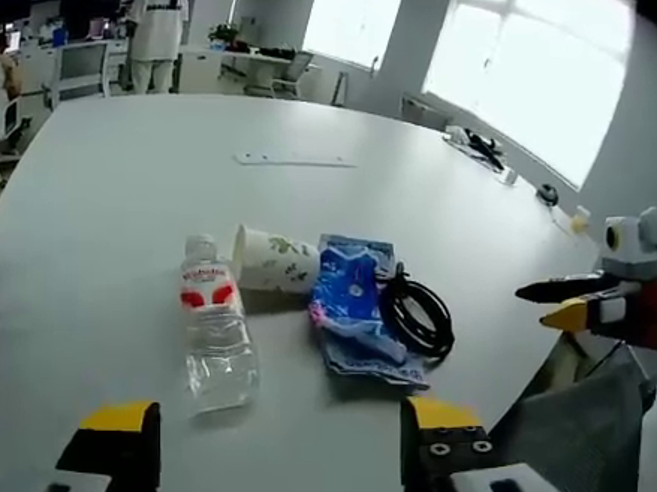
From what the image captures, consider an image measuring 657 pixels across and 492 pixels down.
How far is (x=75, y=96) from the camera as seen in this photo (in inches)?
63.18

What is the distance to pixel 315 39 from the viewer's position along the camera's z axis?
3893 millimetres

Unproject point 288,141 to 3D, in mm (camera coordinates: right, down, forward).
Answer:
(-92, -254, 732)

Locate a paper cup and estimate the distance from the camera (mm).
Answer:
(274, 259), 291 mm

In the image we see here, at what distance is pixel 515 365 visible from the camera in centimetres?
36.2

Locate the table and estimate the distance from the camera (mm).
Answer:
(166, 211), 386 mm

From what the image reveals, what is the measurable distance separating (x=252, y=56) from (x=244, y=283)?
137.66 inches

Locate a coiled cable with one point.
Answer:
[418,314]

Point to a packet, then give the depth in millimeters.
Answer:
[356, 307], 327 millimeters

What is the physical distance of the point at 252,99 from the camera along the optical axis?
102.5 cm

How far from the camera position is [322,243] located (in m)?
0.405

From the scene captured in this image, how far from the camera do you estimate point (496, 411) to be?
29.1 cm

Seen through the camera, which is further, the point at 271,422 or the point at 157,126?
the point at 157,126

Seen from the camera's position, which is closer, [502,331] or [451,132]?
[502,331]

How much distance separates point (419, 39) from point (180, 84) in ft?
8.008

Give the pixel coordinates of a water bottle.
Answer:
[216,334]

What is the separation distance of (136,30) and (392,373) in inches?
110.45

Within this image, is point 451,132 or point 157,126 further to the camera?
point 451,132

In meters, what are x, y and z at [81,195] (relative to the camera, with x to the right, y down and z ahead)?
(-0.357, -0.083, 0.356)

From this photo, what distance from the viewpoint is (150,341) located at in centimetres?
23.6

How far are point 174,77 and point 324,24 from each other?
2.395 metres

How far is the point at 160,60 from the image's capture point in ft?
6.728
